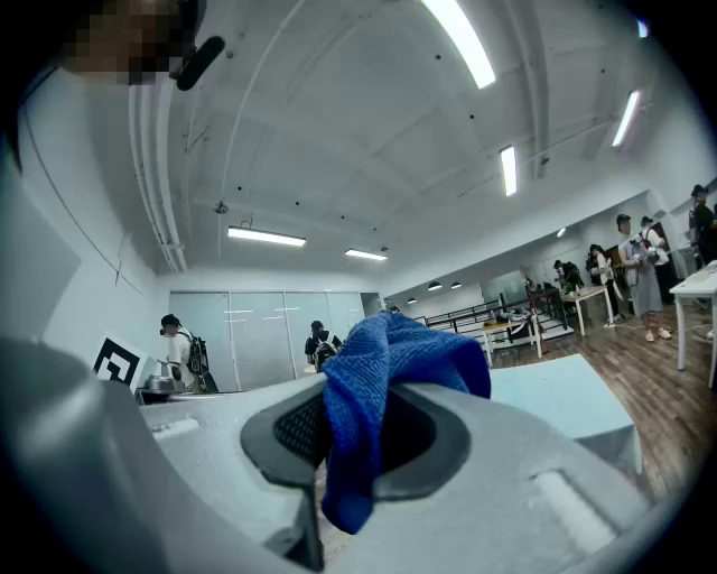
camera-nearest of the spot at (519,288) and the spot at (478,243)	The spot at (478,243)
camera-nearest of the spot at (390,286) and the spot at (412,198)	The spot at (412,198)
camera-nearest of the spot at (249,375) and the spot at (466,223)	The spot at (249,375)
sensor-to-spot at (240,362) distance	2.45 metres
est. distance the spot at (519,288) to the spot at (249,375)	8.78 metres
